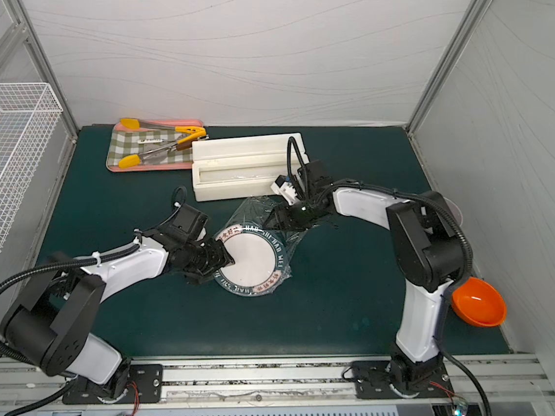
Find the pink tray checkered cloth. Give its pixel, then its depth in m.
(152, 146), 1.173 m
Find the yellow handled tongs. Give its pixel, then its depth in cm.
(184, 136), 116.7 cm
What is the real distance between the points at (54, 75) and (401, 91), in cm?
110.0
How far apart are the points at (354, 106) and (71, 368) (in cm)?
107.8
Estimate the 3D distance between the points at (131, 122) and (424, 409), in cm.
109.5
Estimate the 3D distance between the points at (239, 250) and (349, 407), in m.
0.40
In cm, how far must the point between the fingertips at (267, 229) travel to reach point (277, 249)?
6.1
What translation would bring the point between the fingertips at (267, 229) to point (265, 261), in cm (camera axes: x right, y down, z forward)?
-1.1, 7.4, -5.0
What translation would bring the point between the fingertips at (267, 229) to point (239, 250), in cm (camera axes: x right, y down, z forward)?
-7.6, 4.7, -4.3
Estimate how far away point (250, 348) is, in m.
0.79
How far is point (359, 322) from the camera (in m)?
0.83
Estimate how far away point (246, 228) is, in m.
0.97
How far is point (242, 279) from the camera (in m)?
0.88
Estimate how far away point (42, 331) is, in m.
0.44
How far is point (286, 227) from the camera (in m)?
0.86
